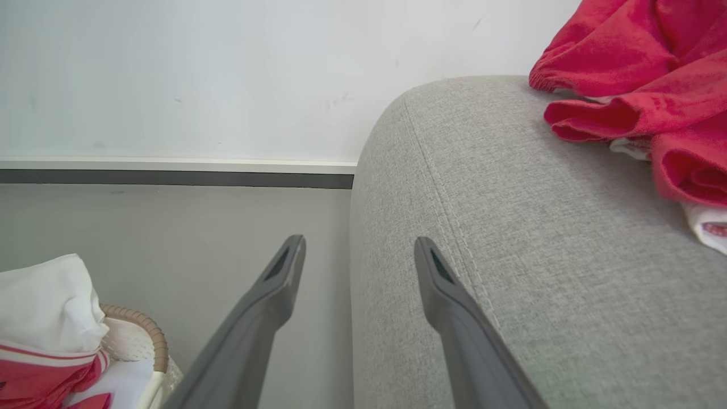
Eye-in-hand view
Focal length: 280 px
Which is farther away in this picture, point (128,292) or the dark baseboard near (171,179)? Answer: The dark baseboard near (171,179)
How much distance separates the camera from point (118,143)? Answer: Approximately 54.2 cm
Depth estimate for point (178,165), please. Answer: Approximately 57.3 cm
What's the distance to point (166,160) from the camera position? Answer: Approximately 56.7 cm
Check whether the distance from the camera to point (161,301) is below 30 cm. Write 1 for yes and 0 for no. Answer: 0
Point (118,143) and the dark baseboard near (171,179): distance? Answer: Approximately 11.3 cm
